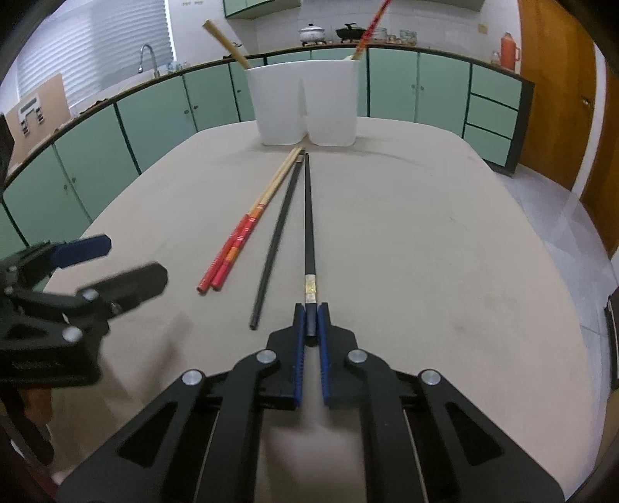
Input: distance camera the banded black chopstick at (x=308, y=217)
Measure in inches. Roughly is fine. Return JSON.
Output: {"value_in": 7}
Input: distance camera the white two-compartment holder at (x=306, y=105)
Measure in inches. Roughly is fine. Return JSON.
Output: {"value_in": 11}
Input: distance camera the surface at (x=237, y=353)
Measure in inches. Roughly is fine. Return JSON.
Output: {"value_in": 5}
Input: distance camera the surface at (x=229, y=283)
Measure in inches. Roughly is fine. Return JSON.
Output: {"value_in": 6}
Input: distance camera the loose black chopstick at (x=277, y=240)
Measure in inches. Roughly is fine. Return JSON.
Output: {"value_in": 7}
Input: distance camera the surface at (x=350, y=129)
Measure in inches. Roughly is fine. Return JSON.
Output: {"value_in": 11}
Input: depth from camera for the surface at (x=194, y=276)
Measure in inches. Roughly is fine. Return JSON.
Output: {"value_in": 6}
